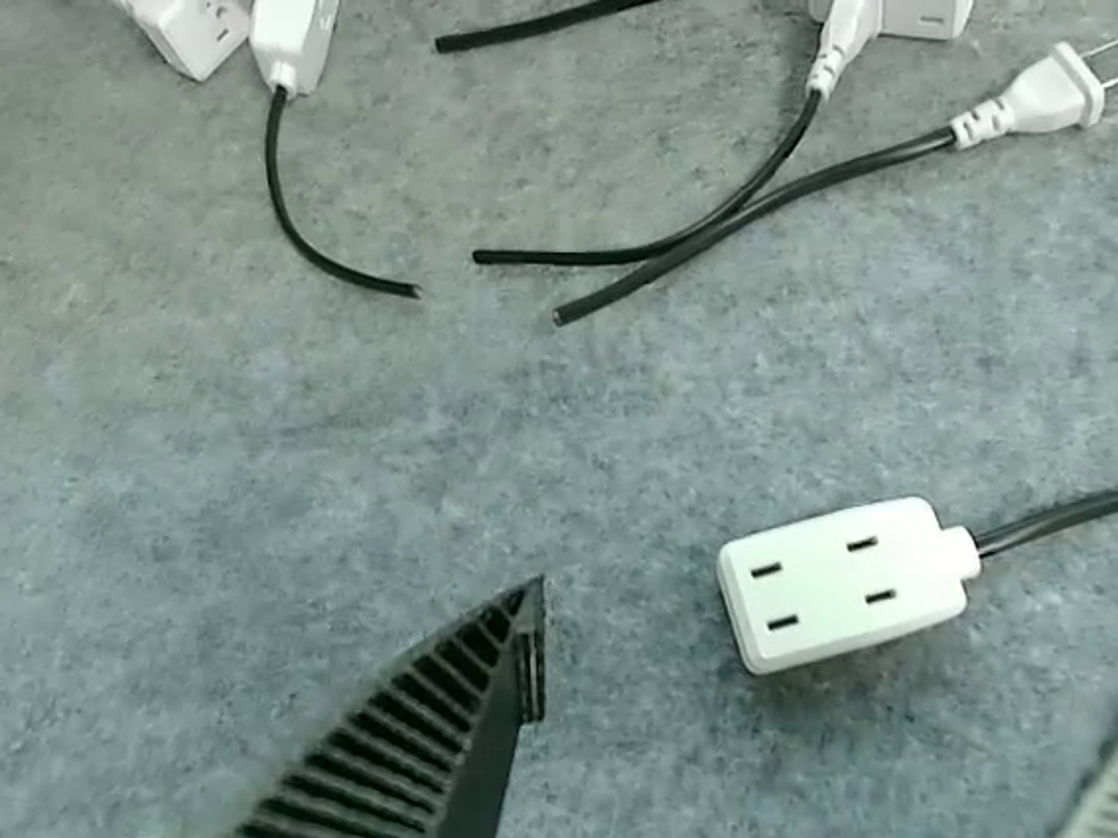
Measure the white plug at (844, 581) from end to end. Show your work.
Physical size ≈ 5.6 cm
Opposite edges: (727, 613), (975, 546)
Apparent size = √((975 - 727)² + (613 - 546)²) = 257 px
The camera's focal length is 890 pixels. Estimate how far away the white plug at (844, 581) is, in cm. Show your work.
Depth = focal length · physical size / apparent size = 890 · 5.6 / 257 = 19.4 cm
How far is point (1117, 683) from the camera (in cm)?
19.2
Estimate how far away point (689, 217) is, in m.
0.266
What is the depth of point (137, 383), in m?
0.288
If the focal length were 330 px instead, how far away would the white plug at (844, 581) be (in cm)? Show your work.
Depth = focal length · physical size / apparent size = 330 · 5.6 / 257 = 7.2 cm
